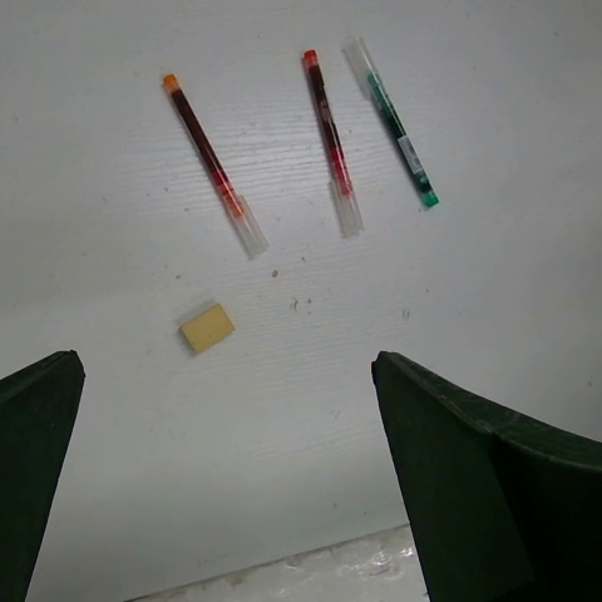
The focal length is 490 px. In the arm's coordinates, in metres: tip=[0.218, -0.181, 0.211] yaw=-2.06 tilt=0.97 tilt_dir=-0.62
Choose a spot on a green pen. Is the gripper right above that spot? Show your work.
Green pen: at (356, 50)
Spot straight below the gripper: (186, 351)
Error right in the picture ≈ 0.130 m
Error up in the picture ≈ 0.231 m
Picture right, in the arm's axes = (cos(yaw), sin(yaw)) = (cos(-2.06), sin(-2.06)) = (-0.470, -0.883)
Picture up, in the arm's axes = (-sin(yaw), cos(yaw)) = (0.883, -0.470)
Move = error right × picture right + error up × picture up = 0.130 × (-0.470, -0.883) + 0.231 × (0.883, -0.470) = (0.143, -0.223) m
Target = tip + move = (0.218, -0.181) + (0.143, -0.223) = (0.361, -0.404) m
Distance to move = √(0.143² + (-0.223)²) = 0.265 m
Lined up (within 0.02 m)? 0.265 ≥ 0.02, so no
